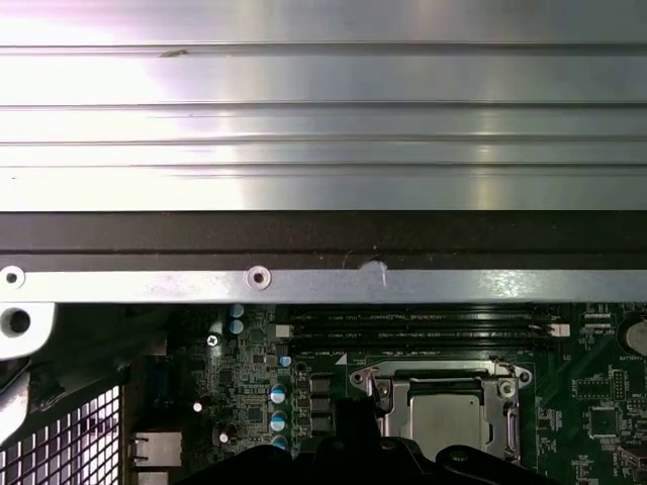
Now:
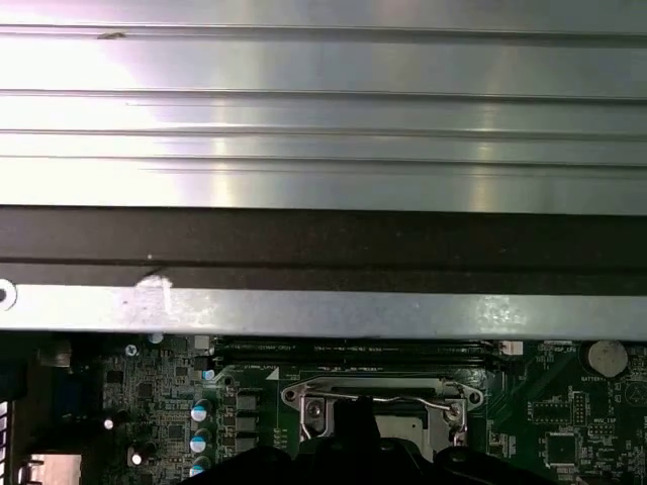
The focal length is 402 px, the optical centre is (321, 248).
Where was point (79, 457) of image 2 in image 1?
[179, 434]
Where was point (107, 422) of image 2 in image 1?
[196, 405]
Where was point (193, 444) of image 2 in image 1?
[273, 423]
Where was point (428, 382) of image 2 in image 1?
[482, 364]
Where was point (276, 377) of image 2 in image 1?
[344, 362]
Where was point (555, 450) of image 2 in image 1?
[598, 422]
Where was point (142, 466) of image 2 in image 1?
[225, 445]
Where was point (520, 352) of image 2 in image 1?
[567, 334]
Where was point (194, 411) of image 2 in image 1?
[273, 394]
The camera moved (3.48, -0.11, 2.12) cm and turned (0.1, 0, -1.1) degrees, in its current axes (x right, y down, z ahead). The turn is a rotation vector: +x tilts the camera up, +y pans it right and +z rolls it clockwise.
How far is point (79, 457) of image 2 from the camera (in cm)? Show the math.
Same point in image 1: (179, 434)
Lens distortion: small
Without the rotation = (179, 434) rotated by (-0.1, 0, 1.1) degrees = (175, 432)
Parallax in x = 175 - 79 = 96 px
Pixels from centre = 175 - 321 = -146 px
Depth = (focal length * move right - pixels from centre * move ahead) / parallax = (402 * 3.48 - (-146) * 2.12) / 96 = (1398.96 - (-309.52)) / 96 = 1708.48 / 96 = 17.8 cm
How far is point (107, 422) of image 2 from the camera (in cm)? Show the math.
Same point in image 1: (196, 405)
Lens distortion: small
Without the rotation = (196, 405) rotated by (-0.1, 0, 1.1) degrees = (193, 403)
Parallax in x = 193 - 107 = 86 px
Pixels from centre = 193 - 321 = -128 px
Depth = (focal length * move right - pixels from centre * move ahead) / parallax = (402 * 3.48 - (-128) * 2.12) / 86 = (1398.96 - (-271.36)) / 86 = 1670.32 / 86 = 19.4 cm
